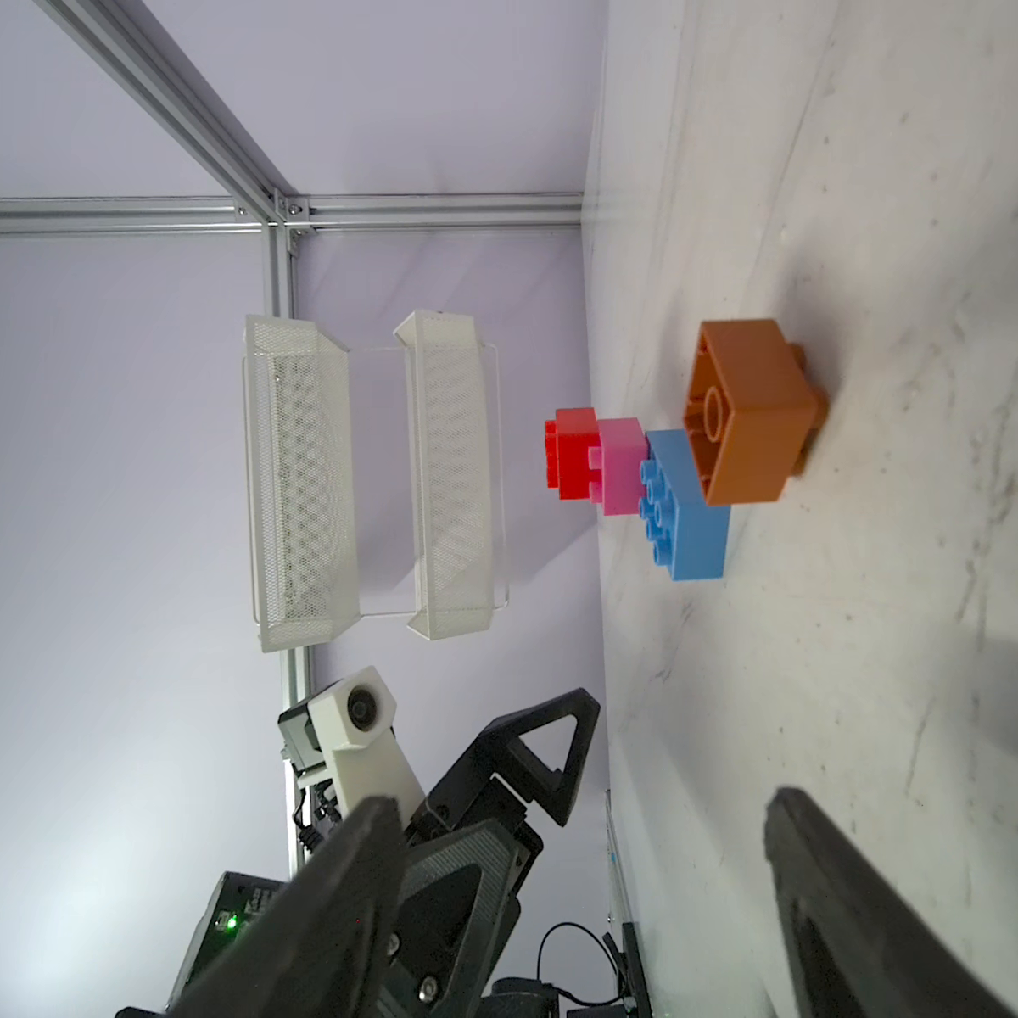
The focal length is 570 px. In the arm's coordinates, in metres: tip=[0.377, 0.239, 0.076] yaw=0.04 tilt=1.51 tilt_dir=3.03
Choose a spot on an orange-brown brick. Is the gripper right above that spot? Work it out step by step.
Orange-brown brick: at (752, 415)
Going straight down, the gripper lands at: (945, 808)
Gap right in the picture: about -0.048 m
Gap up in the picture: about 0.055 m
Picture right, in the arm's axes = (cos(yaw), sin(yaw)) = (cos(0.04), sin(0.04)) = (0.999, 0.040)
Picture up, in the arm's axes = (-sin(yaw), cos(yaw)) = (-0.040, 0.999)
Move = gap right * picture right + gap up * picture up = -0.048 * (0.999, 0.040) + 0.055 * (-0.040, 0.999) = (-0.050, 0.053) m
New position = tip + move = (0.377, 0.239) + (-0.050, 0.053) = (0.327, 0.292) m
Distance to move = sqrt((-0.050)^2 + 0.053^2) = 0.073 m
Lined up (within 0.02 m)? 0.073 >= 0.02, so no
